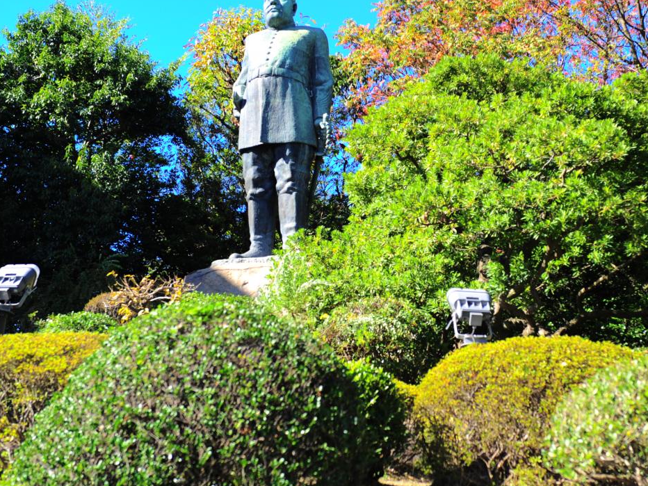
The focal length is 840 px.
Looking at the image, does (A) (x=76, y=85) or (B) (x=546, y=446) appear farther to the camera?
(A) (x=76, y=85)

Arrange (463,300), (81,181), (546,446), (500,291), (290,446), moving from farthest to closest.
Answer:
(81,181)
(500,291)
(463,300)
(546,446)
(290,446)

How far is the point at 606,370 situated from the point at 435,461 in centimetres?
151

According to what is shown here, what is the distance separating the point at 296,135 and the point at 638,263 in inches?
196

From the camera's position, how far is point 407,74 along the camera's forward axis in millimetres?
18948

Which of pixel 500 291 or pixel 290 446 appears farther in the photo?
pixel 500 291

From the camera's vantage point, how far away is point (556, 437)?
16.4 ft

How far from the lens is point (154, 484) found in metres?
3.55

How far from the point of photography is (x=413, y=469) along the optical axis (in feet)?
21.0

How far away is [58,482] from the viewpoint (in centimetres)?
368

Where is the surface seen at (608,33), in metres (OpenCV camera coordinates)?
(5.89, -4.34, 17.00)

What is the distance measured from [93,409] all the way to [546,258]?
704 centimetres

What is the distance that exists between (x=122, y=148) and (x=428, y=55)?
7352 mm

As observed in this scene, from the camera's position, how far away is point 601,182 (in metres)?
9.05

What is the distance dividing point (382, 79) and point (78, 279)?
8.08m

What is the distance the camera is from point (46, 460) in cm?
378

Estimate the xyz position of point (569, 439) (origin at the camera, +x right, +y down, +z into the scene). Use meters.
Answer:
(1.45, 1.16, 4.85)

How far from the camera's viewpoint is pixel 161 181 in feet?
68.0

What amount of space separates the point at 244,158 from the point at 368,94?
7.78m

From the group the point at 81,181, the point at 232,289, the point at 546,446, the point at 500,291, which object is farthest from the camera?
the point at 81,181

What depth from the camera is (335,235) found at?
10235 mm

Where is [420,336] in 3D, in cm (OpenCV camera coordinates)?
(101, 99, 880)

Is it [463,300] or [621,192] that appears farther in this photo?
[621,192]
